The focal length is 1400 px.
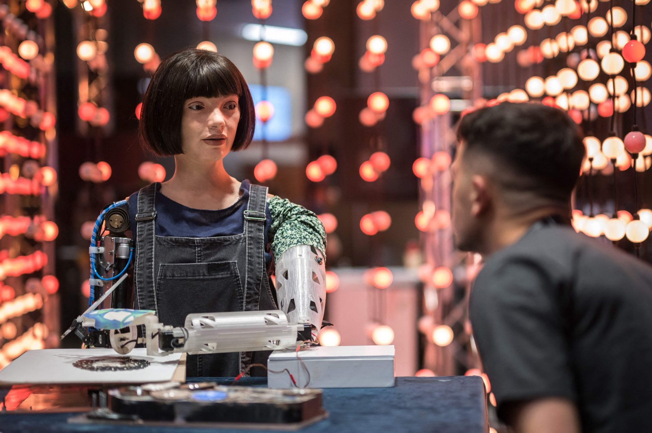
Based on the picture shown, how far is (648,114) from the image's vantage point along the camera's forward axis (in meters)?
4.86

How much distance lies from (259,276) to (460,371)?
16.7ft

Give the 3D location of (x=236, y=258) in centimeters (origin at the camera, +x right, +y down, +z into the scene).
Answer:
(-19, 9, 291)

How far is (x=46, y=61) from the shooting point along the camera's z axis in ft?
20.8

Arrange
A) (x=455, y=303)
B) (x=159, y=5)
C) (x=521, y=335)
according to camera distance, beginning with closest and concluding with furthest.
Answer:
(x=521, y=335)
(x=159, y=5)
(x=455, y=303)

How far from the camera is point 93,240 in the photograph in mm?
2838

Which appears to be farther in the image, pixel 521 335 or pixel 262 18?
pixel 262 18

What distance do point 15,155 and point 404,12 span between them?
4.67 m

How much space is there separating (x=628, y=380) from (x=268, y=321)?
0.86m

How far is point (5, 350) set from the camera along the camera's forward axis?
208 inches

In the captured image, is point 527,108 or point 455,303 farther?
point 455,303

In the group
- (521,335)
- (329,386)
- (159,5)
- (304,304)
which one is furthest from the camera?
(159,5)

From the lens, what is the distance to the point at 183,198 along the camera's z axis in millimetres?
2994

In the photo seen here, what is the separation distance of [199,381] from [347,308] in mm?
6101

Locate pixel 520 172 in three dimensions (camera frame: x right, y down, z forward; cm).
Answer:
(24, -5, 175)

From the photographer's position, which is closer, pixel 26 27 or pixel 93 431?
pixel 93 431

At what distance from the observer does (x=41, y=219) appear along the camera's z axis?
5.93m

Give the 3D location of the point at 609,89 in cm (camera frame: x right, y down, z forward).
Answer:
(84, -38, 417)

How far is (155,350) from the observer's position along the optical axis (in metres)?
2.33

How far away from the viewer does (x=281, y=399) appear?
1751mm

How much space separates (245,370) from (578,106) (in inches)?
80.0

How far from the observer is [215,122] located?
2844 mm

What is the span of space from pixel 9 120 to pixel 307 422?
399cm
